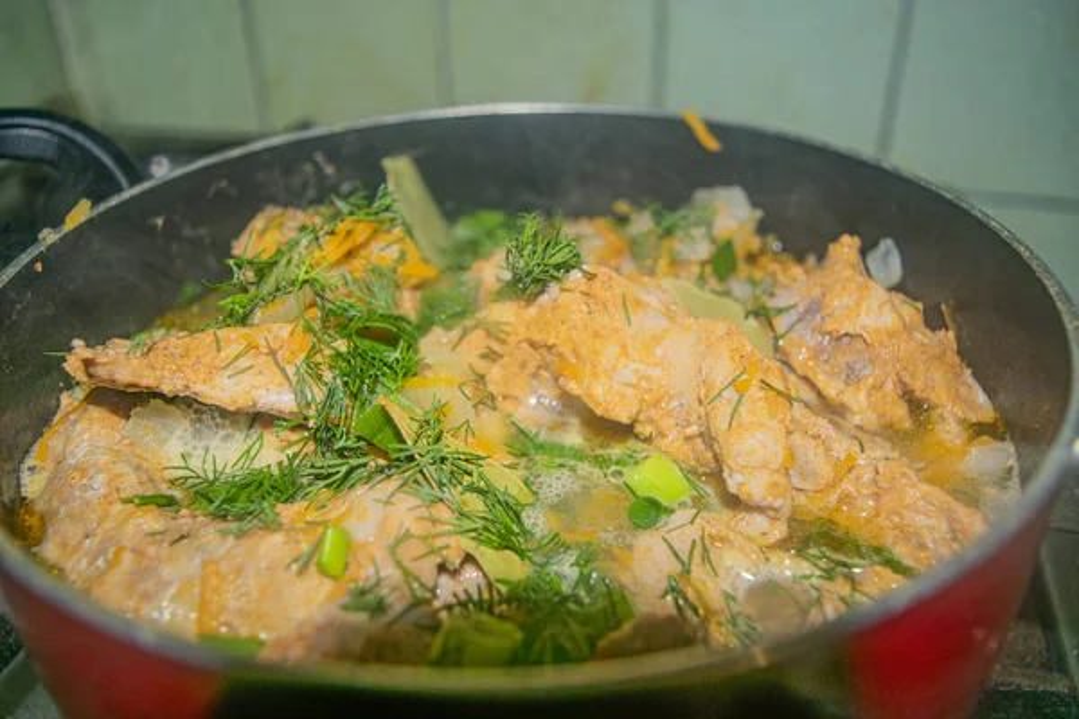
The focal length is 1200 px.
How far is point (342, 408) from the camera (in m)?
0.31
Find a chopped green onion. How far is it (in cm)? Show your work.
Pixel: (475, 640)
Edge pixels: (432, 646), (524, 635)
Size in pixels = √((524 − 432)² + (646 − 635)²) = 93 px
Actual size ≈ 1.9 cm
Depth = focal length × actual size ÷ size in pixels = 1200 × 1.9 ÷ 93 = 24.5 cm
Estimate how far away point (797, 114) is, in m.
0.44
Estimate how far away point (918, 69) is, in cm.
41.7
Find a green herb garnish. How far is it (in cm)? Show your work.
Pixel: (538, 259)
Edge pixels: (506, 293), (560, 225)
Size in pixels = √((560 − 506)² + (293 − 225)²) = 87 px
Actual size ≈ 2.4 cm
Depth = focal length × actual size ÷ size in pixels = 1200 × 2.4 ÷ 87 = 33.1 cm
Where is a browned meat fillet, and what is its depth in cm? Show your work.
Pixel: (711, 408)
Edge pixels: (499, 304), (973, 534)
Size in pixels = √((973 − 499)² + (534 − 304)²) = 527 px
Actual size ≈ 13.9 cm
Depth = focal length × actual size ÷ size in pixels = 1200 × 13.9 ÷ 527 = 31.7 cm
